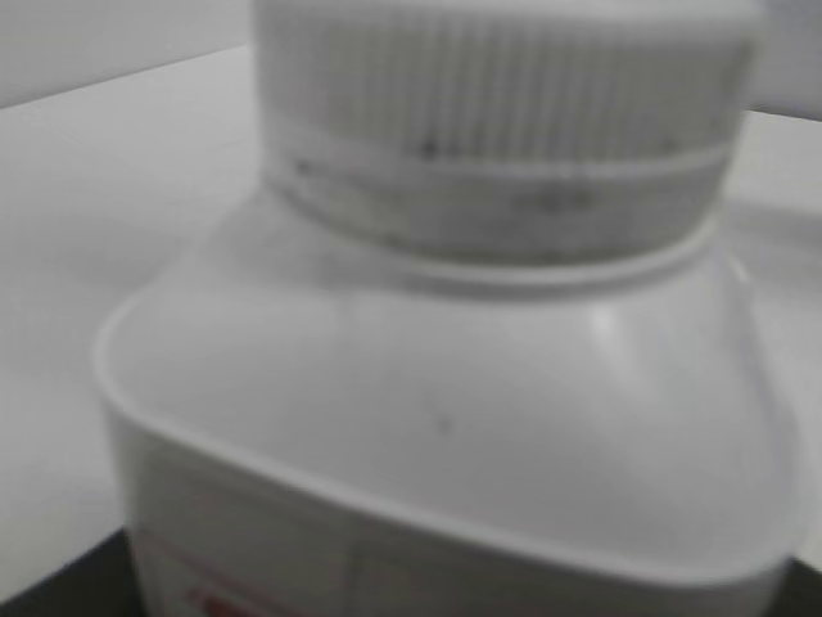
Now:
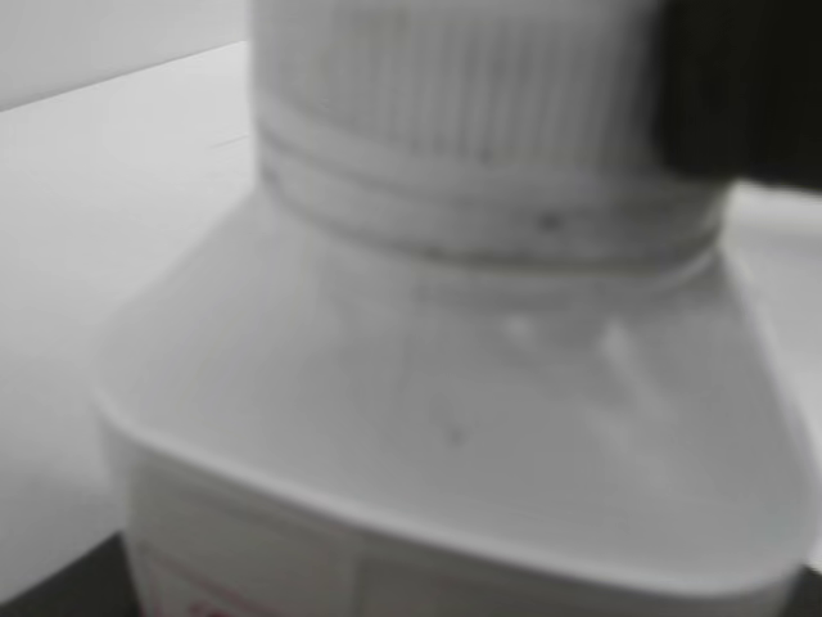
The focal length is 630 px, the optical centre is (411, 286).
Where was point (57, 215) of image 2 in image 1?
[64, 212]
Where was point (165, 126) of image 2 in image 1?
[172, 126]
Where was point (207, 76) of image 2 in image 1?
[214, 78]
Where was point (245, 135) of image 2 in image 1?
[252, 137]
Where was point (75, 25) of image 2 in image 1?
[84, 24]
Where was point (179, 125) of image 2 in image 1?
[186, 125]
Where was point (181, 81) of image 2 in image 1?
[188, 82]
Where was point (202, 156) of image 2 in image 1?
[209, 156]
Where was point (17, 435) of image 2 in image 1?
[24, 428]
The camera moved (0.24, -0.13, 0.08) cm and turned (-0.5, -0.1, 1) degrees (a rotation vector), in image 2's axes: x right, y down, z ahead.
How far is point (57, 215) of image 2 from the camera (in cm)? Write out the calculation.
In image 1: (64, 212)
Lens distortion: small
With the camera's turn undone = (64, 212) rotated by (0.5, 0.1, -1) degrees = (64, 213)
Disparity in x = 64 - 57 = 7 px, too small to triangulate
Depth ≈ 27.1 cm
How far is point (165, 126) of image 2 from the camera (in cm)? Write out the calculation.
In image 1: (172, 126)
Lens distortion: small
With the camera's turn undone = (172, 126) rotated by (0.5, 0.1, -1) degrees = (170, 124)
Disparity in x = 170 - 165 = 5 px, too small to triangulate
Depth ≈ 38.2 cm
